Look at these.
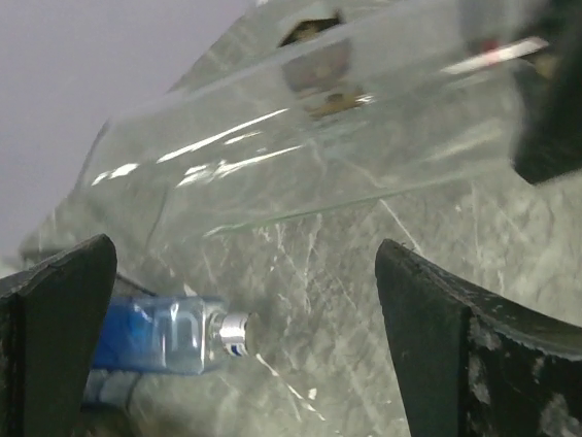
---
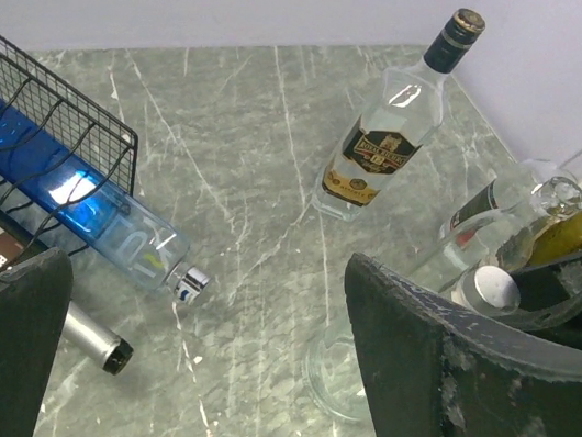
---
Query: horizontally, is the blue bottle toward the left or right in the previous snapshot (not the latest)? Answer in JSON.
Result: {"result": "left"}
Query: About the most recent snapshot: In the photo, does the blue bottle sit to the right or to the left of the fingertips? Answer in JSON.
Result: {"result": "left"}
